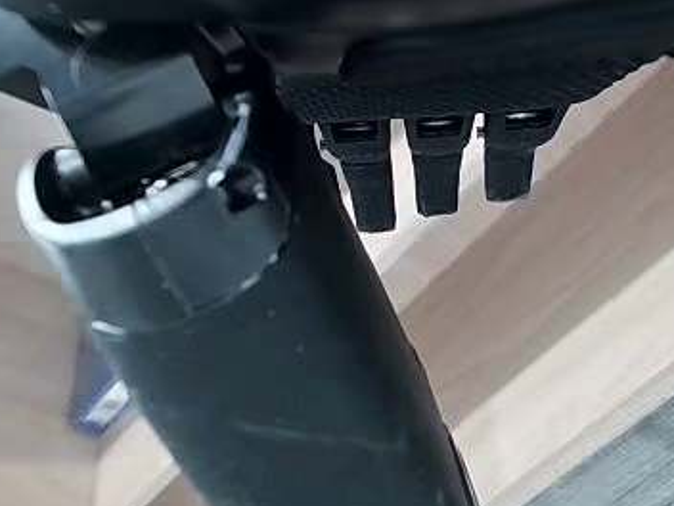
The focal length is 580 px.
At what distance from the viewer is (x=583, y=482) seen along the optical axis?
68.2cm

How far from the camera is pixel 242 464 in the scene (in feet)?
0.229

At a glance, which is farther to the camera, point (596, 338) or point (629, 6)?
point (596, 338)

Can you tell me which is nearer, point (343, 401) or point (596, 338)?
point (343, 401)

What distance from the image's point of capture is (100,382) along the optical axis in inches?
24.15

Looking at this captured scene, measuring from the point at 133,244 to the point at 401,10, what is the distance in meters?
0.032

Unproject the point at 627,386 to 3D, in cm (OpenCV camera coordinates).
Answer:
(32.5, 14.9, 62.5)

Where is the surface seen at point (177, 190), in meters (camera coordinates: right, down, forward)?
(-0.015, -0.006, 0.055)

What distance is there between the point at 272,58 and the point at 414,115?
0.021 m

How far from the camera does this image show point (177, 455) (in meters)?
0.070

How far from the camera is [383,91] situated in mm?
63

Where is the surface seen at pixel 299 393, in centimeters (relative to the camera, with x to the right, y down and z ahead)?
(-0.4, 1.6, 6.6)

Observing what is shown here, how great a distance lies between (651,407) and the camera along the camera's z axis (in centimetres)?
62.9

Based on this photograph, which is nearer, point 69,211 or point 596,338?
point 69,211

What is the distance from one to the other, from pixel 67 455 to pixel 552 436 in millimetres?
531

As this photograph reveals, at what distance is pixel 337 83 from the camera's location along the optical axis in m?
0.061

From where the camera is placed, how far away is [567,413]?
0.662 m

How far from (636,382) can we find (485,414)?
0.641 ft

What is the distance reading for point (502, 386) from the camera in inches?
29.03
